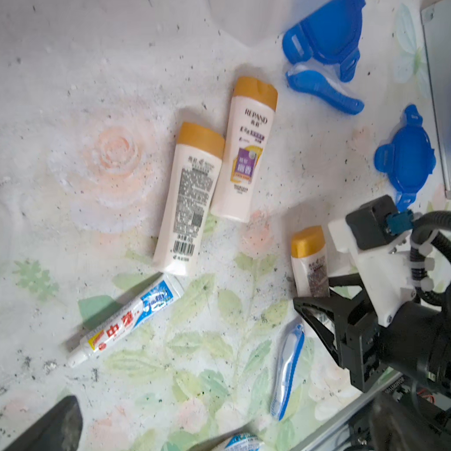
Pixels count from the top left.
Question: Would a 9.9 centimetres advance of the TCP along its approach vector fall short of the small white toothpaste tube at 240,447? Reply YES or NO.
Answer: YES

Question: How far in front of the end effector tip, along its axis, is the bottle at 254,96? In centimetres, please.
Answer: about 22.7 centimetres

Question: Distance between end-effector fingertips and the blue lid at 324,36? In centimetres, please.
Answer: about 34.3 centimetres

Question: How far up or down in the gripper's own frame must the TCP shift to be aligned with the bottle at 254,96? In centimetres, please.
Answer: 8.2 centimetres up

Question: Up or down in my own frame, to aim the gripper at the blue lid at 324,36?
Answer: up

